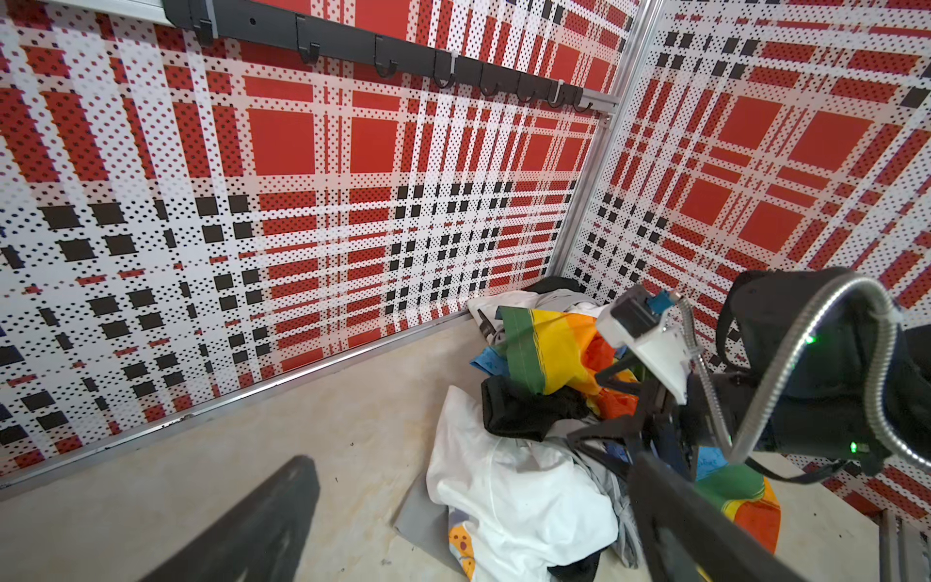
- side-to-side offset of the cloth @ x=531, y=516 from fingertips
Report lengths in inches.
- 3.0 in to the right
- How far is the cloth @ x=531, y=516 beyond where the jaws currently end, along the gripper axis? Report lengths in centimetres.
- Around 17.7 cm
